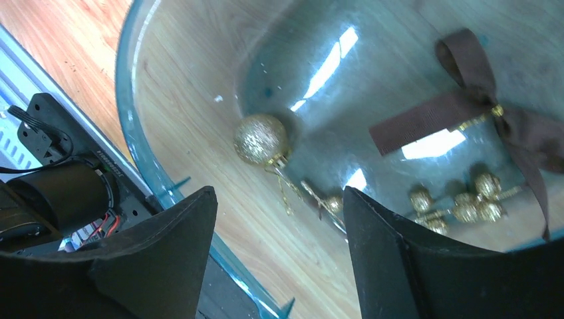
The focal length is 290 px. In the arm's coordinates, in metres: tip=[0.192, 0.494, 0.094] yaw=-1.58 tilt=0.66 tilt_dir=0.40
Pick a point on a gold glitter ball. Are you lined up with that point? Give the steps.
Gold glitter ball: at (261, 138)
Going straight down, the gripper lands at: (301, 155)
Gap right in the picture ≈ -0.020 m
Gap up in the picture ≈ 0.019 m
Picture right, in the arm's axes = (cos(yaw), sin(yaw)) = (cos(-1.58), sin(-1.58)) = (-0.009, -1.000)
Picture up, in the arm's axes = (-sin(yaw), cos(yaw)) = (1.000, -0.009)
Move = gap right × picture right + gap up × picture up = -0.020 × (-0.009, -1.000) + 0.019 × (1.000, -0.009) = (0.019, 0.020) m
New position = tip + move = (0.192, 0.494) + (0.019, 0.020) = (0.211, 0.514) m
Distance to move = √(0.019² + 0.020²) = 0.028 m
Lined up (within 0.02 m)? 0.028 ≥ 0.02, so no
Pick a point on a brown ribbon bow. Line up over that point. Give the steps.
Brown ribbon bow: at (465, 106)
Going straight down, the gripper lands at: (301, 155)
Gap right in the picture ≈ 0.096 m
Gap up in the picture ≈ 0.042 m
Picture right, in the arm's axes = (cos(yaw), sin(yaw)) = (cos(-1.58), sin(-1.58)) = (-0.009, -1.000)
Picture up, in the arm's axes = (-sin(yaw), cos(yaw)) = (1.000, -0.009)
Move = gap right × picture right + gap up × picture up = 0.096 × (-0.009, -1.000) + 0.042 × (1.000, -0.009) = (0.041, -0.096) m
New position = tip + move = (0.192, 0.494) + (0.041, -0.096) = (0.233, 0.398) m
Distance to move = √(0.041² + (-0.096)²) = 0.104 m
Lined up to begin with (within 0.02 m)? 0.104 ≥ 0.02, so no
